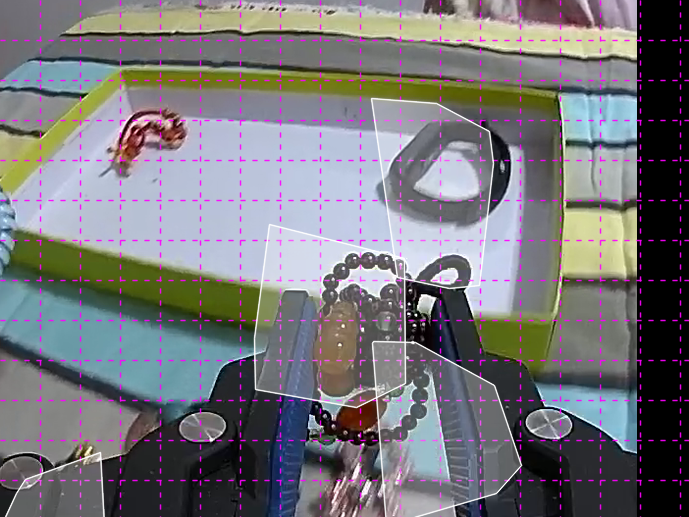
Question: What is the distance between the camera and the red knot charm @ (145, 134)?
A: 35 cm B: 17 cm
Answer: A: 35 cm

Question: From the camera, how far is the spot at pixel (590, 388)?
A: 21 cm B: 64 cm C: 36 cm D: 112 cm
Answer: A: 21 cm

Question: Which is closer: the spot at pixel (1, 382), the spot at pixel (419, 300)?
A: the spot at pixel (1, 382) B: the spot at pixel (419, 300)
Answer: B: the spot at pixel (419, 300)

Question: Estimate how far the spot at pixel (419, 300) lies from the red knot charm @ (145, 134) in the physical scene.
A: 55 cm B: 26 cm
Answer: B: 26 cm

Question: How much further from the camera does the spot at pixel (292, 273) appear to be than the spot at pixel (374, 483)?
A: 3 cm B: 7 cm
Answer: B: 7 cm

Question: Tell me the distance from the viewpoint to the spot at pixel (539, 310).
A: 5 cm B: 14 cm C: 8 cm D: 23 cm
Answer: D: 23 cm

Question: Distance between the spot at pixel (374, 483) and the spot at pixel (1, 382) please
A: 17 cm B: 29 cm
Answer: A: 17 cm

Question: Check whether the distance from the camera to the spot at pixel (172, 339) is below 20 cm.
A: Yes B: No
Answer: B: No

